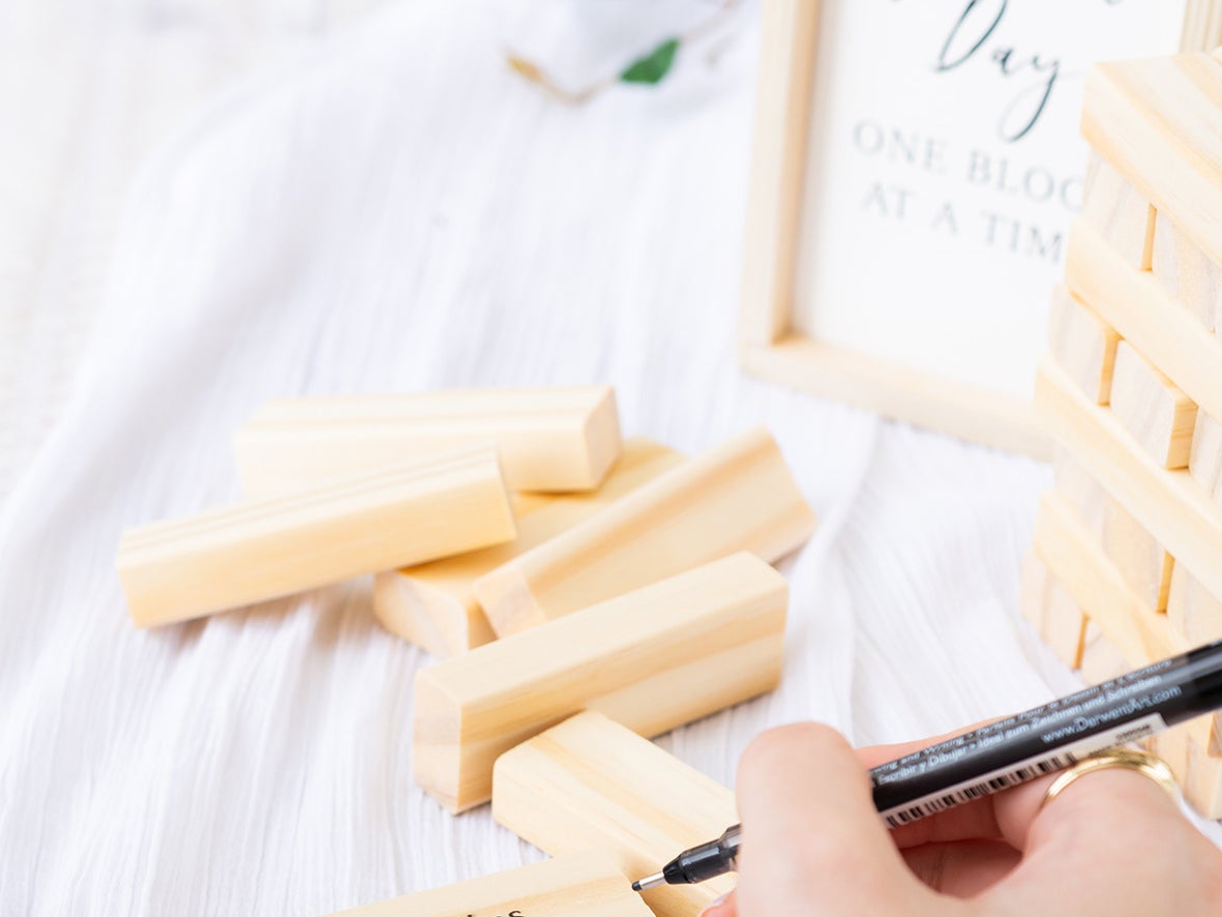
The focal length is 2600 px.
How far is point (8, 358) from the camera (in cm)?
57.6
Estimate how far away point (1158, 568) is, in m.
0.437
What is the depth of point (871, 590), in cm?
50.2
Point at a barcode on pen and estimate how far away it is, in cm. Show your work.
Location: (1018, 773)
Endpoints: (884, 821), (1161, 722)
Size in the image = sqrt((1161 - 884)^2 + (821 - 722)^2) = 294 px
Actual size ≈ 4.2 cm
Depth = focal length * actual size / size in the image = 2600 * 4.2 / 294 = 37.1 cm
